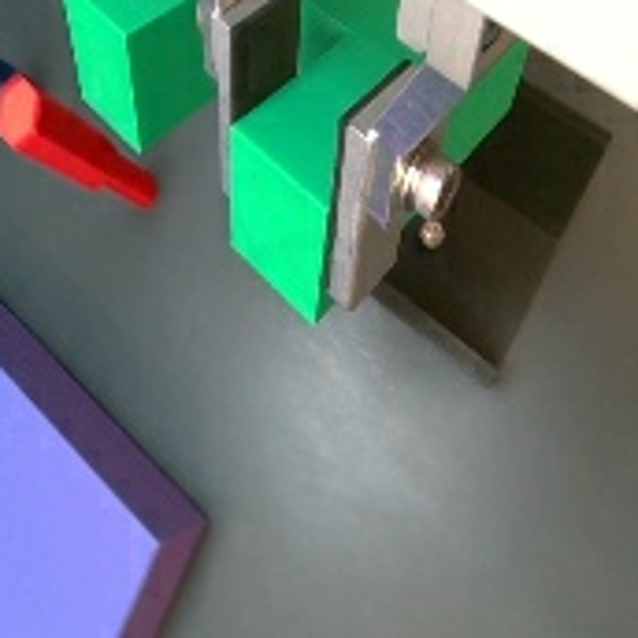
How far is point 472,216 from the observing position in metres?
0.272

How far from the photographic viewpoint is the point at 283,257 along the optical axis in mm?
147

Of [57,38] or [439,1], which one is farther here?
[57,38]

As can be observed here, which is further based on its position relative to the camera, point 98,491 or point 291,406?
point 291,406

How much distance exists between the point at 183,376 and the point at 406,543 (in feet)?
0.433

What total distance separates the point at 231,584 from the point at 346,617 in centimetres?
6.1

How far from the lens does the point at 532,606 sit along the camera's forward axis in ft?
0.858

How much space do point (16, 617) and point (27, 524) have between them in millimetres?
35

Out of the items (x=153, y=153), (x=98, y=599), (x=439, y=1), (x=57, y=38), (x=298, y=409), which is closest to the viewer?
(x=439, y=1)

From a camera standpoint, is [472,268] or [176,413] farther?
[176,413]

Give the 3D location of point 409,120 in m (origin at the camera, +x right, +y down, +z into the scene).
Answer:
(0.017, -0.029, 0.114)

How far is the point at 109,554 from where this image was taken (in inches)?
10.06

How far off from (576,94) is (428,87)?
18.5 centimetres

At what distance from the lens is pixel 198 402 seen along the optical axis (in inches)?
12.12

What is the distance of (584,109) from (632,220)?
43 millimetres

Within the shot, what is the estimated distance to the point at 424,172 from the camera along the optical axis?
0.114 meters

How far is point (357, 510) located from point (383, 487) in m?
0.015

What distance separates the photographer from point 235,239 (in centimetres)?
15.7

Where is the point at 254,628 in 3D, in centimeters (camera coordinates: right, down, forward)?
(-3.3, 11.9, 29.2)

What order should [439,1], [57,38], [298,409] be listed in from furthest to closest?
[57,38] > [298,409] > [439,1]

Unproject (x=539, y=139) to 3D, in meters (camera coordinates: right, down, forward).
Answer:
(0.089, -0.055, 0.245)

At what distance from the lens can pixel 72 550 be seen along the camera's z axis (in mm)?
261

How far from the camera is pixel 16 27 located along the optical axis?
0.356 metres
